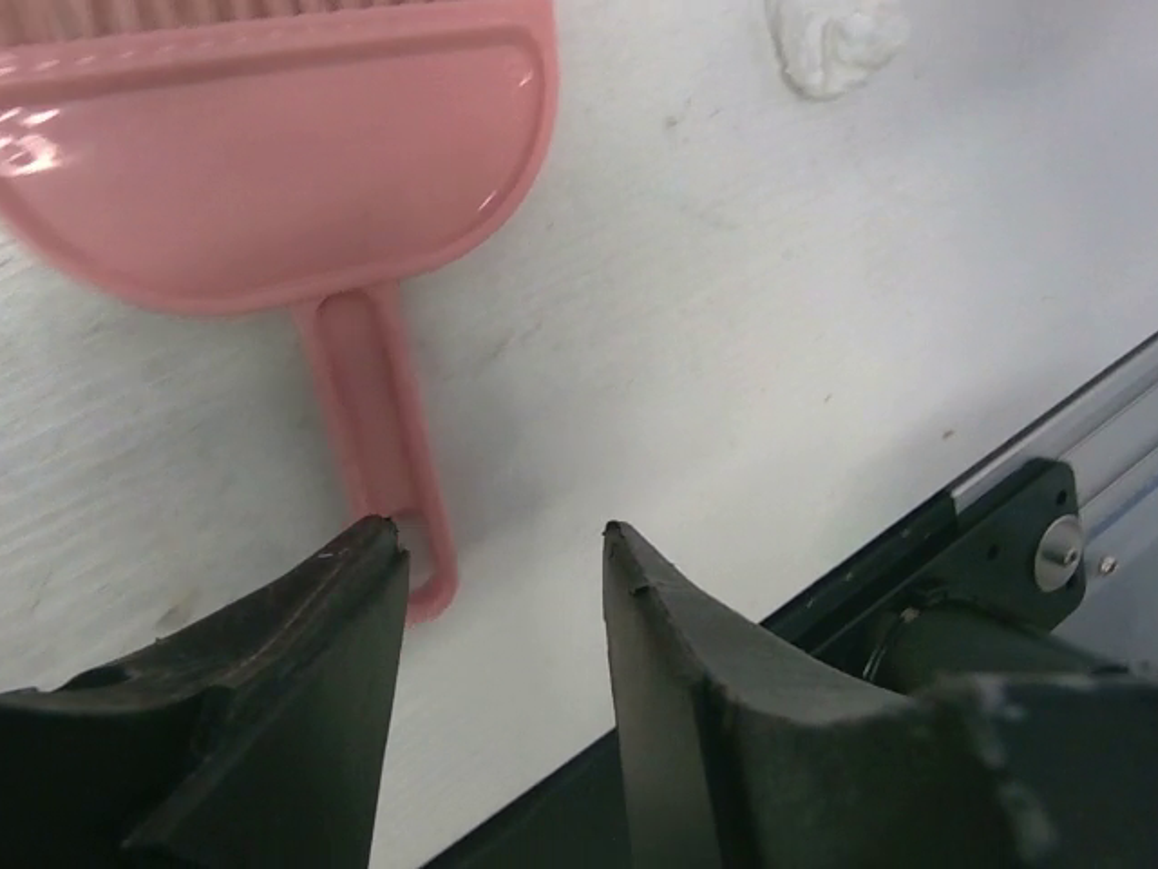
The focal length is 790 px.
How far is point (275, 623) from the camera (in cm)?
9.1
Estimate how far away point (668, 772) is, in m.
0.077
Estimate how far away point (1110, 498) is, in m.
0.319
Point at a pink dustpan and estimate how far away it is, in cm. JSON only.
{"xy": [261, 163], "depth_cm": 15.8}
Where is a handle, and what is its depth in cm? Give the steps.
Position in the image: (351, 321)
Edges: (338, 465), (429, 447)
Size in the image = sqrt((429 - 338)**2 + (465 - 447)**2) = 93 px
True size ~ 2.1 cm
Depth = focal length * true size / size in the image = 790 * 2.1 / 93 = 17.8 cm
